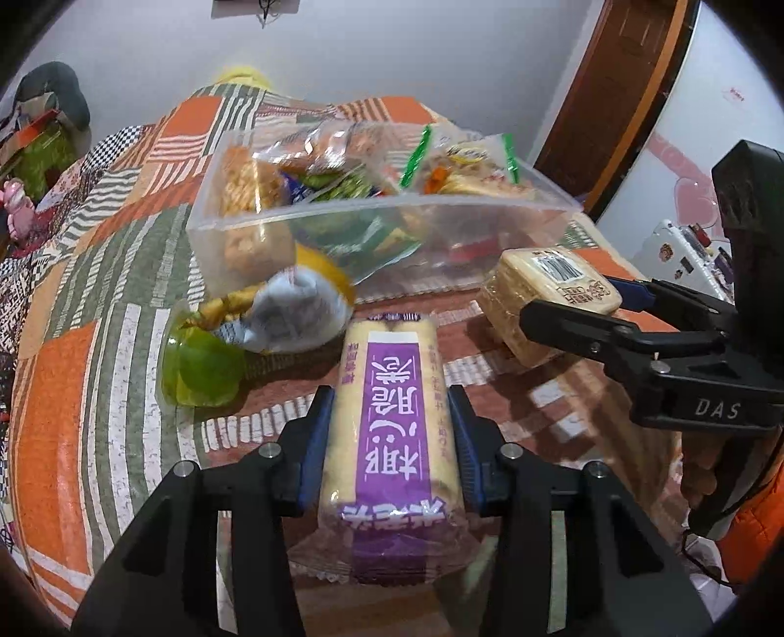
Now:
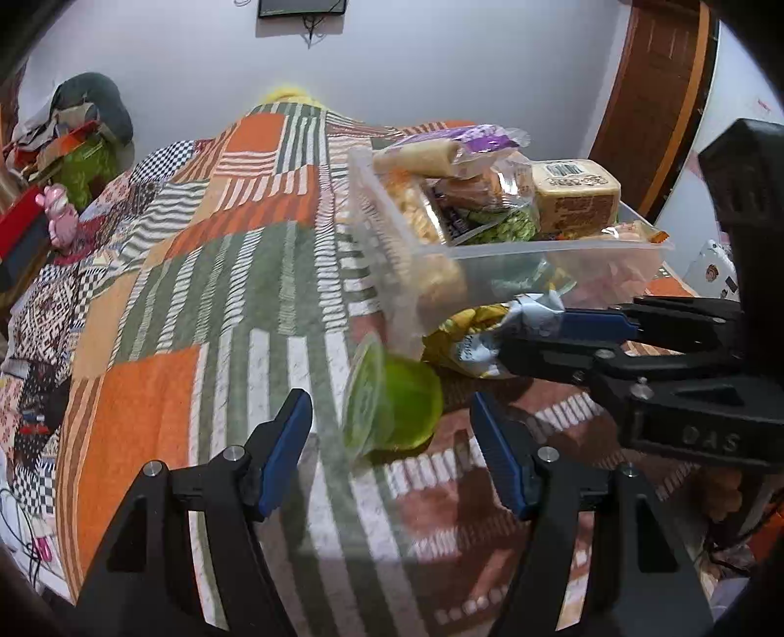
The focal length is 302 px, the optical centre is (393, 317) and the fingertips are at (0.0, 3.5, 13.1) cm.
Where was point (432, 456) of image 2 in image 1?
[241, 418]
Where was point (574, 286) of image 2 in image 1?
[418, 248]
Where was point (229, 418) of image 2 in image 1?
[100, 378]
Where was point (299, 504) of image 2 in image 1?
[140, 451]
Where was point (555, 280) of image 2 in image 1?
[391, 242]
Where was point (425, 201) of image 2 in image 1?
[255, 173]
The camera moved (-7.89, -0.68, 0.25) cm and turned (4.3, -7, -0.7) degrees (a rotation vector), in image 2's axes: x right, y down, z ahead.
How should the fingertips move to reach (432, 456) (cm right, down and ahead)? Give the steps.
Same point in image 1: (241, 418)
Lens distortion: too large to triangulate
Depth: about 13.0 cm
Right of the camera: about 1.9 cm
Down from the camera: about 6.5 cm
From the fingertips = (right, down, depth) - fingertips = (1.9, 6.5, 13.0) - (0.0, 3.5, 13.1) = (1.9, 3.0, -0.1) cm
Between the fingers? no
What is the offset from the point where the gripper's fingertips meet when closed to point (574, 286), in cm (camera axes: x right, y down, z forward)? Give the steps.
Same point in image 1: (418, 248)
Lens distortion: too large to triangulate
Depth: about 15.8 cm
Right of the camera: about 10.9 cm
Down from the camera: about -1.9 cm
From the fingertips = (right, down, depth) - fingertips = (10.9, -1.9, 15.8) - (0.0, 3.5, 13.1) = (10.9, -5.4, 2.7) cm
Between the fingers? no
